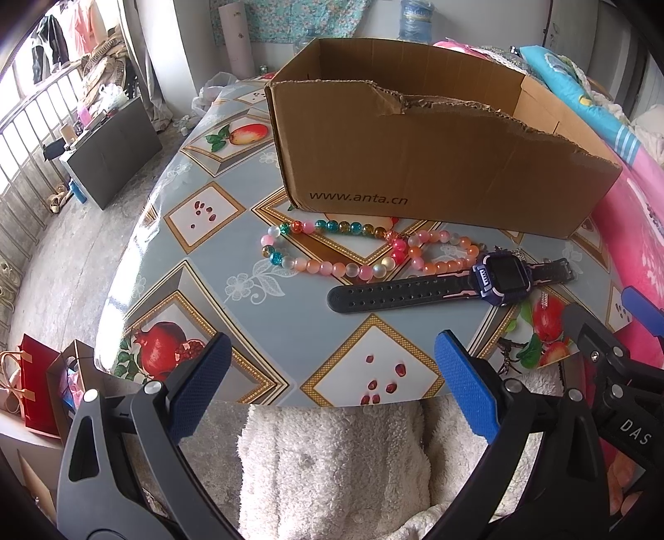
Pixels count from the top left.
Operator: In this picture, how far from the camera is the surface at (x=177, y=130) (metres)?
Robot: About 1.295 m.
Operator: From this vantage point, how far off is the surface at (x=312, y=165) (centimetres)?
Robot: 16.2 cm, roughly.
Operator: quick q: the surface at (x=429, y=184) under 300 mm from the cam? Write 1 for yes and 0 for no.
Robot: 1
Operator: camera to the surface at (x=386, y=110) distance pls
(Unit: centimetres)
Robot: I'd say 12.2 cm.
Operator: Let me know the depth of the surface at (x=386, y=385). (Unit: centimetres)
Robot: Roughly 14.0 cm from the viewpoint.
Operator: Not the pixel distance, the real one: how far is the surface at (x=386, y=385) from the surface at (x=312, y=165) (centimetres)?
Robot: It's about 14.8 cm.
